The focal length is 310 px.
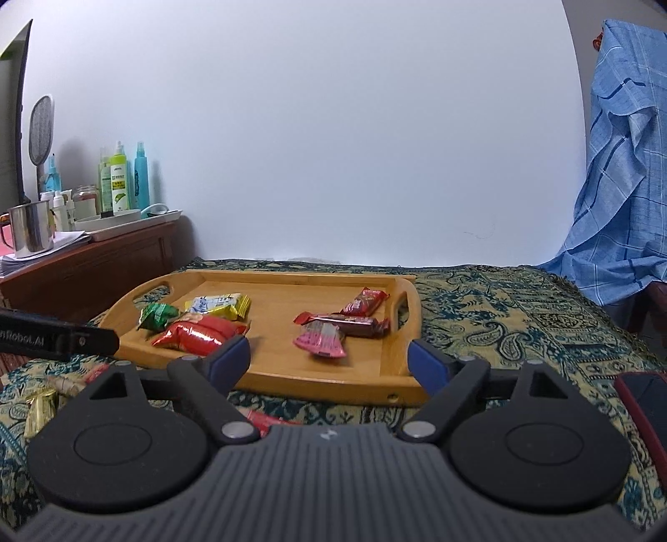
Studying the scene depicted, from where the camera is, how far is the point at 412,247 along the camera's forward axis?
66.3 cm

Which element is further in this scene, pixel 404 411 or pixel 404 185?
pixel 404 185

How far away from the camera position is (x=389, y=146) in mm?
614

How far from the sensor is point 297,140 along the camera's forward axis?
25.30 inches

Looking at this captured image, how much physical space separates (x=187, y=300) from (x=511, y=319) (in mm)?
436

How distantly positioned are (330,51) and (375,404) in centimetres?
67.8

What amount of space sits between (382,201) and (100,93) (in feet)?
3.124

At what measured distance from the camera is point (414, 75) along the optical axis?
21.97 inches

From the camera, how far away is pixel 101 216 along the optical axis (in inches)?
20.92

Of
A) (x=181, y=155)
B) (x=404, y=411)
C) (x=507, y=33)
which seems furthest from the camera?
(x=181, y=155)

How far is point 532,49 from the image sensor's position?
47.6 centimetres

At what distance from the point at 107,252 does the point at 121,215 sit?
0.091 m

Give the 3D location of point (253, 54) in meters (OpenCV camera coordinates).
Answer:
(-0.179, -0.499, 0.597)

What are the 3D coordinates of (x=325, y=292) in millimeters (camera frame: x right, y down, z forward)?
(-6, 37, 426)

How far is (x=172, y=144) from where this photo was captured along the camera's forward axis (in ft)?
2.276

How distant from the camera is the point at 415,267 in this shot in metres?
0.671

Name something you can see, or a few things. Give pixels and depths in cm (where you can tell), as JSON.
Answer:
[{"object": "wooden tray", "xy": [375, 388], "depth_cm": 20.6}, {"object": "yellow packet", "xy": [218, 307], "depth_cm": 33.9}, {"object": "red bag", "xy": [196, 336], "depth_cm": 25.2}, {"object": "pink packet", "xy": [321, 340], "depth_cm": 25.7}, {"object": "green packet", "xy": [157, 316], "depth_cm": 30.2}, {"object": "dark red phone", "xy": [646, 409]}]

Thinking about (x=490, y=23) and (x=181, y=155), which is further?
(x=181, y=155)
